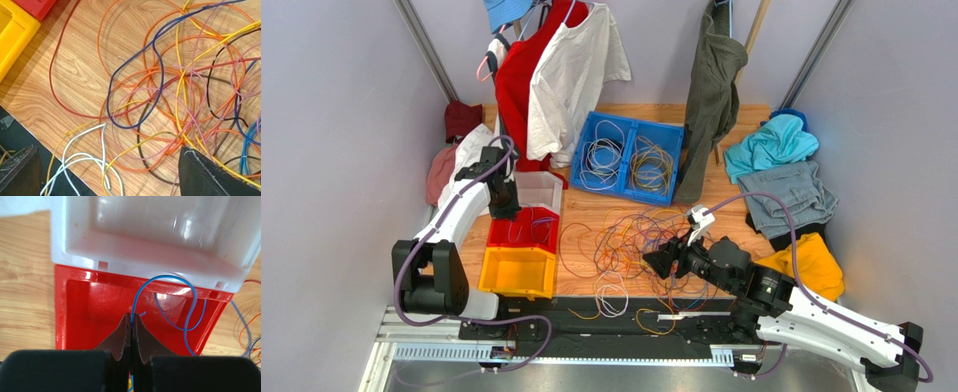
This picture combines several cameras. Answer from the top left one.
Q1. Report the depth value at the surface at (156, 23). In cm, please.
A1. 37.1 cm

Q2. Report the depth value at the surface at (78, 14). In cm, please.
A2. 41.9 cm

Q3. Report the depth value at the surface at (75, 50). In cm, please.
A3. 40.4 cm

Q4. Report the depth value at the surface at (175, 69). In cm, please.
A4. 34.6 cm

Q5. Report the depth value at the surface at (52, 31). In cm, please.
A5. 42.8 cm

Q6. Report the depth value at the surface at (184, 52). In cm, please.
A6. 34.8 cm

